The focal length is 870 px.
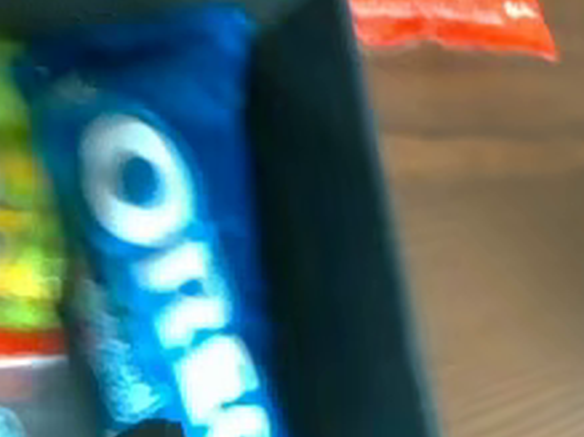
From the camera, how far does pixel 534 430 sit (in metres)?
0.306

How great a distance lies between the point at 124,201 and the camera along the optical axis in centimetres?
20.5

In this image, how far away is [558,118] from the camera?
1.130 feet

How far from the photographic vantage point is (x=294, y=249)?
22.8 cm

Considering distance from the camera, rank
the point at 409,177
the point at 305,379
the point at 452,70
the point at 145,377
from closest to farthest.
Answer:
1. the point at 145,377
2. the point at 305,379
3. the point at 409,177
4. the point at 452,70

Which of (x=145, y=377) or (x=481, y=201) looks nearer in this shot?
(x=145, y=377)

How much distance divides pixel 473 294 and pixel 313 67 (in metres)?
0.125

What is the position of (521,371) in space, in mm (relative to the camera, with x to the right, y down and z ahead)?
(83, 56, 308)

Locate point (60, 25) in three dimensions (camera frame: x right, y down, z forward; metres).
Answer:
(-0.052, -0.045, 0.210)

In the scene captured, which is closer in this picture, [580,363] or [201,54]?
[201,54]

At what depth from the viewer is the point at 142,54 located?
0.213m

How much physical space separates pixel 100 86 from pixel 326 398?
0.306ft

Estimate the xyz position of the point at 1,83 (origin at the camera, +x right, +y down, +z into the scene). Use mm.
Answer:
(-65, -31, 215)

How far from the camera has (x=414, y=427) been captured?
195 mm

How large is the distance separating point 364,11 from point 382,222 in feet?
0.316

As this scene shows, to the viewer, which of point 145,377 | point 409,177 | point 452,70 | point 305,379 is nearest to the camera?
point 145,377

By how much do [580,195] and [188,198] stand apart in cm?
19.5

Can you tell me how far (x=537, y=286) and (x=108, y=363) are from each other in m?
0.175

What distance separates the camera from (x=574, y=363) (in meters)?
0.323

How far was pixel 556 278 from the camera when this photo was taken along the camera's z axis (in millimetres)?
327

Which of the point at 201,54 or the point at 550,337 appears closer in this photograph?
the point at 201,54

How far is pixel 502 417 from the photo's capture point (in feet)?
0.985
